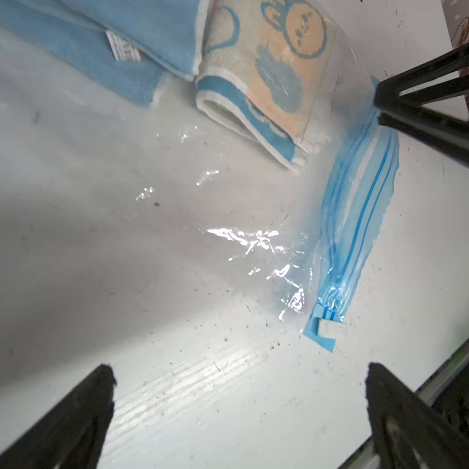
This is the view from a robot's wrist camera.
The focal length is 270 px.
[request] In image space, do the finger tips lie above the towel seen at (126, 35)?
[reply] No.
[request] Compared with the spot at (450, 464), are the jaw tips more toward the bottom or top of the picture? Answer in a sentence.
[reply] The jaw tips are nearer the top of the picture than the spot at (450, 464).
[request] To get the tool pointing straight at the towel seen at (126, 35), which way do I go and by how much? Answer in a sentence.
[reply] Move 6.4 cm left and 10.9 cm up.
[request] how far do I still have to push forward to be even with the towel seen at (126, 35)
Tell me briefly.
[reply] 12.2 cm along the approach axis.
